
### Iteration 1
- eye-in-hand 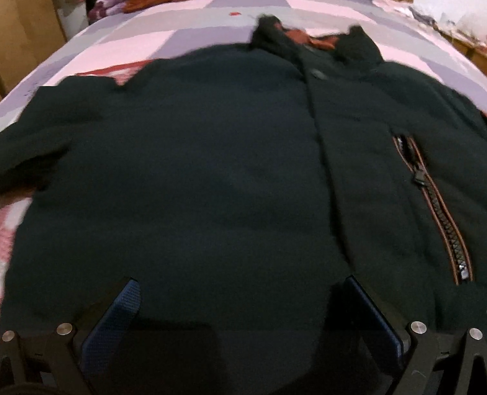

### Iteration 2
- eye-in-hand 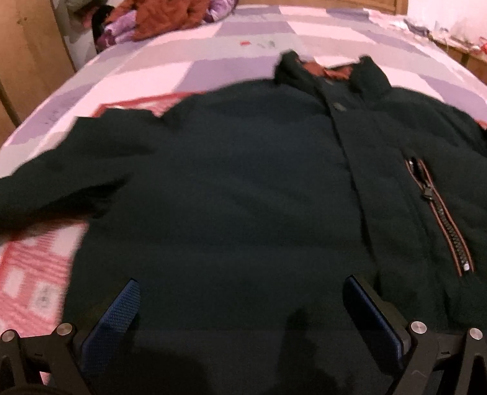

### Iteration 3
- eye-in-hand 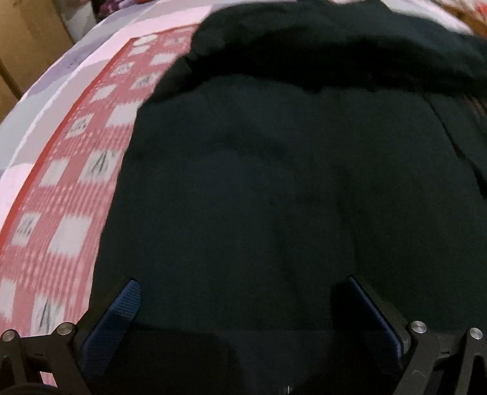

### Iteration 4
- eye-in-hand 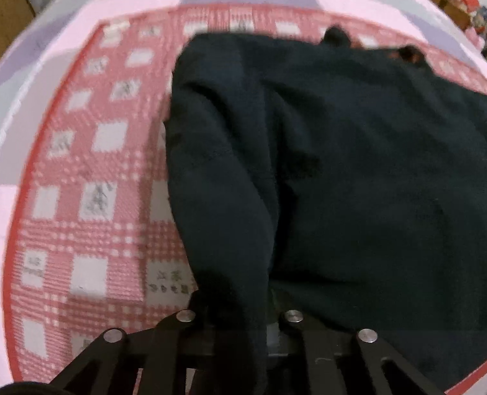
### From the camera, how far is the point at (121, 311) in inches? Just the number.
5.8

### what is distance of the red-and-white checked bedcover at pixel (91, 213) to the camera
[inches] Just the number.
7.0

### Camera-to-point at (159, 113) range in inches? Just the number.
8.7

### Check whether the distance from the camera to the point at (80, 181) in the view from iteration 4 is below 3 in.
no

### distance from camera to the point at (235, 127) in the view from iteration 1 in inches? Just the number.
6.1

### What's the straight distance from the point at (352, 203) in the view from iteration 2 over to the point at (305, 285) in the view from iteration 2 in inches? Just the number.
3.4

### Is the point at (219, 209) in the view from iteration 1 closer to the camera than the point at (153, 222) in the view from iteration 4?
yes

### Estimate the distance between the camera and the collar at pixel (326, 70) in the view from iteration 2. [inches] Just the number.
13.0

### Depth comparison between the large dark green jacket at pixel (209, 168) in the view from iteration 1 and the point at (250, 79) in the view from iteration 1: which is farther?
point at (250, 79) in the view from iteration 1

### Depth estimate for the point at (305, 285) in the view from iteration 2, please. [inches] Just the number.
5.1

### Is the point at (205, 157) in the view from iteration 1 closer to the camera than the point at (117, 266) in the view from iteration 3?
no

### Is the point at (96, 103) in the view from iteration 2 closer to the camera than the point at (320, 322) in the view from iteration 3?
no

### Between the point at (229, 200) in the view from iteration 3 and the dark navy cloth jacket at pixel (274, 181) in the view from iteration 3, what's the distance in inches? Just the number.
1.2

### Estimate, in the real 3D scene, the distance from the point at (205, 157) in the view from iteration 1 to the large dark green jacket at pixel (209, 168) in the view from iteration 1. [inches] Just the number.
0.4

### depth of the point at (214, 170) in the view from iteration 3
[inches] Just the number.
5.1

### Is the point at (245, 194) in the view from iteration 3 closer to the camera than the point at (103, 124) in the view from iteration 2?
yes

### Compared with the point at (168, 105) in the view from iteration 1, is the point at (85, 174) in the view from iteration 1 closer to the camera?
yes

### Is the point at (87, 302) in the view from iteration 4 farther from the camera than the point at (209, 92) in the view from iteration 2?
no

